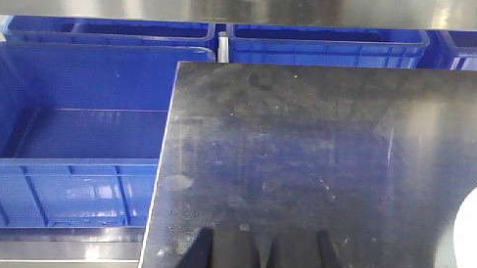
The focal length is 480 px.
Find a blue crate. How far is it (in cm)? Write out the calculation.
Pixel: (57, 125)
Endpoints: (76, 226), (81, 45)
Size in the image = sqrt((81 - 76)**2 + (226 - 45)**2) = 181 px
True size ~ 34.2 cm
Distance = focal length * true size / size in the image = 480 * 34.2 / 181 = 90.7 cm
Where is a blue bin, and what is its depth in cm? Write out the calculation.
Pixel: (18, 27)
Endpoints: (1, 27), (215, 37)
Size in the image = sqrt((215 - 1)**2 + (37 - 27)**2) = 214 px
True size ~ 41.1 cm
Distance = focal length * true size / size in the image = 480 * 41.1 / 214 = 92.2 cm
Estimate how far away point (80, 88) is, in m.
0.978
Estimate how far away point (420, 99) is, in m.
0.466
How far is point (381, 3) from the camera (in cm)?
44.4
